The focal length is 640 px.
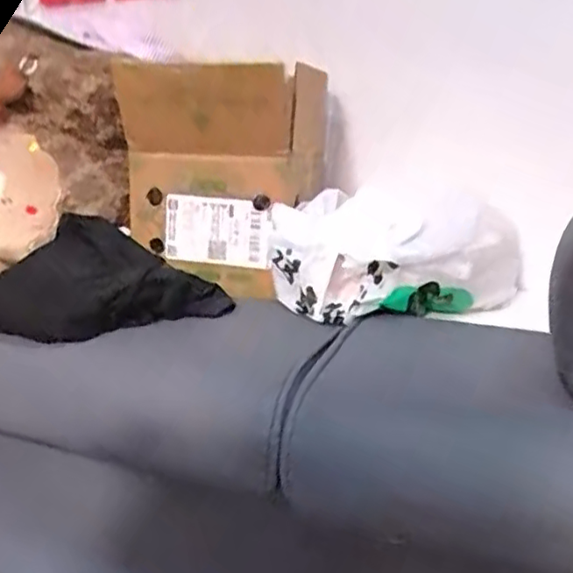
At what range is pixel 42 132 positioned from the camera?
2.518 ft

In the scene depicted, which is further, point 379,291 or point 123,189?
point 123,189

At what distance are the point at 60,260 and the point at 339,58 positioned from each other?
373 millimetres

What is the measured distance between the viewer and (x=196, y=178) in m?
0.702

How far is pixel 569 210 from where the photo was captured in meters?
0.565

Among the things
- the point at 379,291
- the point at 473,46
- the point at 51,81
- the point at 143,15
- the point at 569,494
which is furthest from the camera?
the point at 143,15

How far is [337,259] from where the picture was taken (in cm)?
66.5

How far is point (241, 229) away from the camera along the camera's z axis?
0.708m

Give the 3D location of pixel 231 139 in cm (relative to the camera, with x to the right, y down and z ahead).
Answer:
(-5.8, -15.6, 68.5)

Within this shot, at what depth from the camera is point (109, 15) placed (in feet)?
3.002

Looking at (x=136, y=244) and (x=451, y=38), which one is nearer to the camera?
(x=451, y=38)

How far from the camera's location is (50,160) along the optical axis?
2.494 feet

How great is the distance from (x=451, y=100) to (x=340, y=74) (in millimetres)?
319

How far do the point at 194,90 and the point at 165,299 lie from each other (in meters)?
0.224

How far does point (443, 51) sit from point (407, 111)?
0.462 feet

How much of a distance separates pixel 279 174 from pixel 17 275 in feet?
0.948

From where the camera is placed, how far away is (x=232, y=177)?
70.1cm

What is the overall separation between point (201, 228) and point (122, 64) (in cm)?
19.0

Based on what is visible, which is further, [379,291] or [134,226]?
[134,226]

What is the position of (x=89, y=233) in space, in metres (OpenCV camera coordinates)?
(-0.219, -0.059, 0.713)

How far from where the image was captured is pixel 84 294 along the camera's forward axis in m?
0.636

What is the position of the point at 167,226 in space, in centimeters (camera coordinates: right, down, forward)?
(-13.4, -6.8, 72.6)

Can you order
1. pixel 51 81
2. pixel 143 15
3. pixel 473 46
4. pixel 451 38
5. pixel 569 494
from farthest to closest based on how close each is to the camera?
pixel 143 15, pixel 51 81, pixel 569 494, pixel 451 38, pixel 473 46
